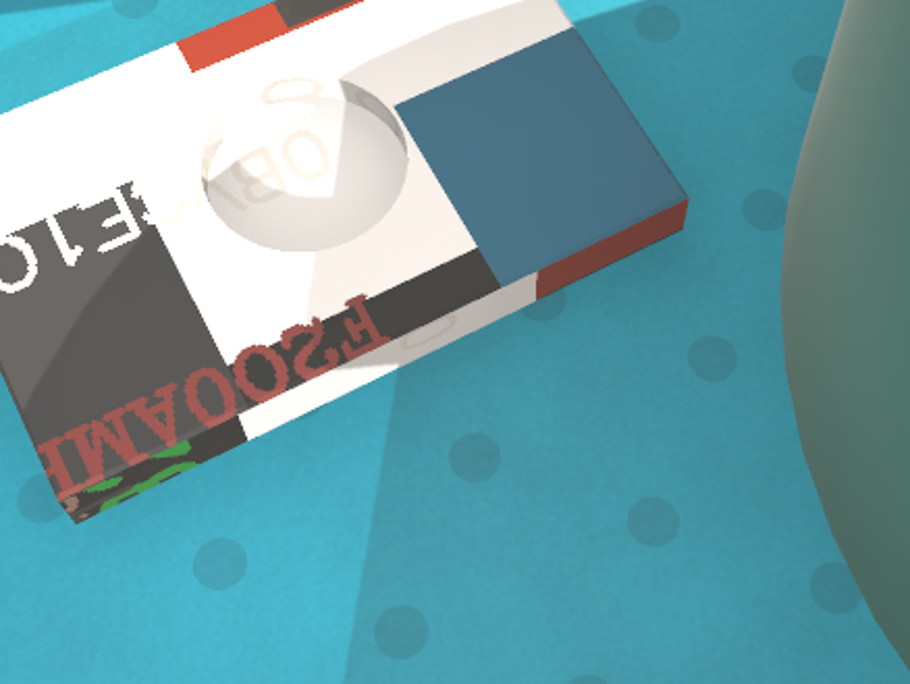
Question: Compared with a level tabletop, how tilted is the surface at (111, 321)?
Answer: approx. 0°

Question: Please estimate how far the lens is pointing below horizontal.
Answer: approx. 65°

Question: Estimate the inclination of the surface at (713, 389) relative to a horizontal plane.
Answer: approx. 0°

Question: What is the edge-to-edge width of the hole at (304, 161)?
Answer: approx. 2.4 cm

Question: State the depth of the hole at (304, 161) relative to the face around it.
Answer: approx. 0.5 cm

